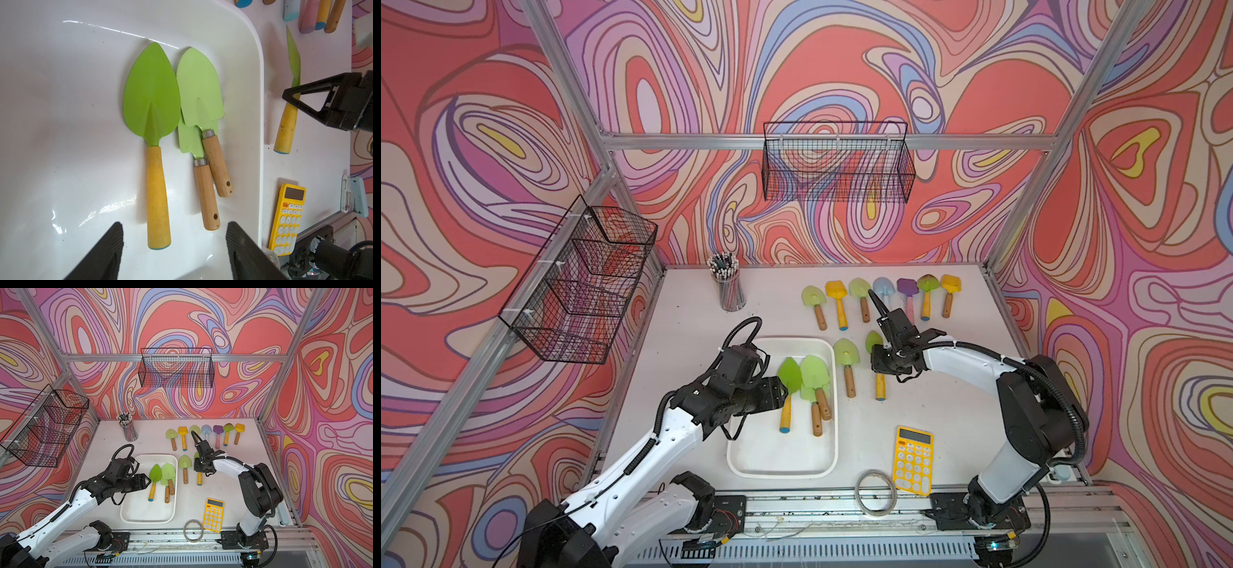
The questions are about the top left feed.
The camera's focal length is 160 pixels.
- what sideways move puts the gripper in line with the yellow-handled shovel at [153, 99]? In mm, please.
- 25 mm left.
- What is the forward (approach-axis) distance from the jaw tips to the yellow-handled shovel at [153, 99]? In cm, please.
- Approximately 13.1 cm.
